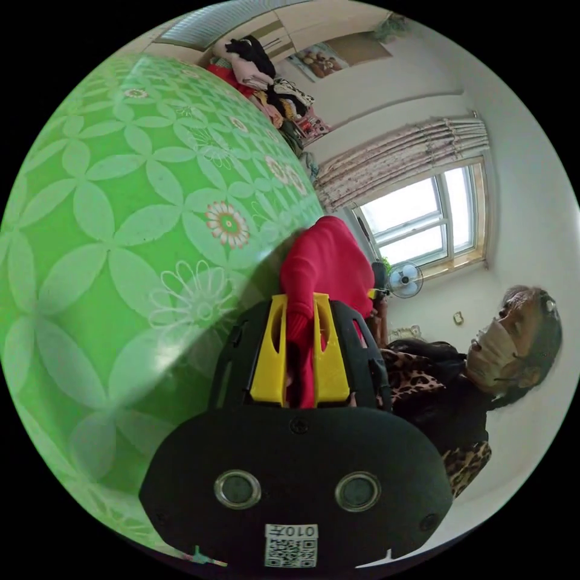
Query: How far does the camera sit from the point at column 185, row 241, in meters? Tell me briefly.
Result: Close to 0.153 m.
Query: How far does the camera sit from the point at column 175, row 178, in meters? Tell me briefly.
Result: Close to 0.150 m.
Query: How far does the camera sit from the point at column 421, row 237, in meters? Tell me briefly.
Result: Close to 2.859 m.
Query: How far does the camera sit from the point at column 182, row 237, in meters? Tell me briefly.
Result: Close to 0.151 m.
Query: How far does the camera sit from the point at column 385, row 192, in meters? Tell me briefly.
Result: Close to 2.091 m.
